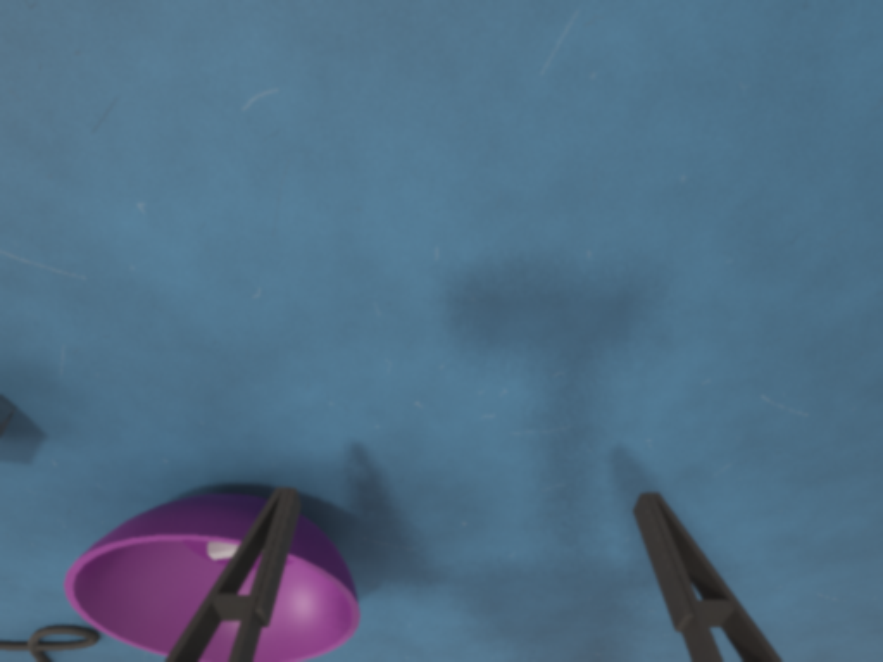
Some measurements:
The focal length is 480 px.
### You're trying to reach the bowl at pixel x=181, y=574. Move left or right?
Left

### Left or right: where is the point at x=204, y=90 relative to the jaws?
Left

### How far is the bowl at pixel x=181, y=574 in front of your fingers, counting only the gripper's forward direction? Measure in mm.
31 millimetres

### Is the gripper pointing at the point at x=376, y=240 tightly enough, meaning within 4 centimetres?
No

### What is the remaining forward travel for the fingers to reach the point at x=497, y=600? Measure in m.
0.044 metres

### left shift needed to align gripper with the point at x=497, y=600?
No

